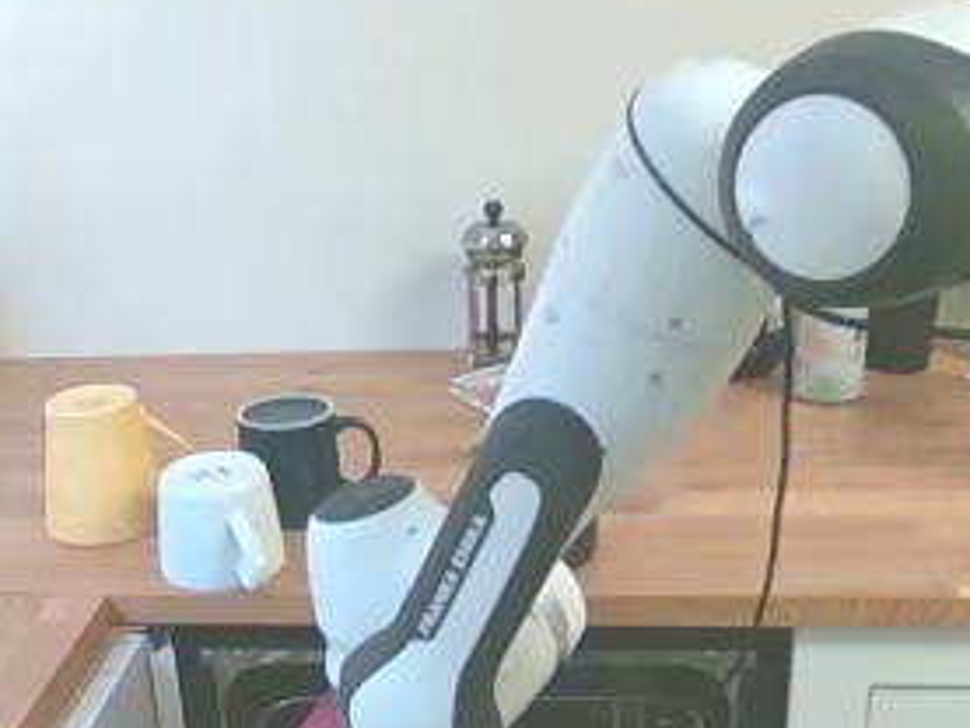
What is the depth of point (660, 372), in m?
0.677
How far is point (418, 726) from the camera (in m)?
0.771
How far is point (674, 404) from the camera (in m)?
0.689
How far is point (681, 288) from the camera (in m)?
0.648
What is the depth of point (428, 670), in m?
0.760
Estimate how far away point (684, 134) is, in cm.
62.3
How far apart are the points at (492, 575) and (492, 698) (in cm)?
7.9
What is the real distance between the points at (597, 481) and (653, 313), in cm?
8.8
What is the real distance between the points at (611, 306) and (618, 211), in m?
0.046
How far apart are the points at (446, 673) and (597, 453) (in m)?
0.153
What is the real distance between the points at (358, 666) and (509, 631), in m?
0.102
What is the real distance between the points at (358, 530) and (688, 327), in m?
0.267
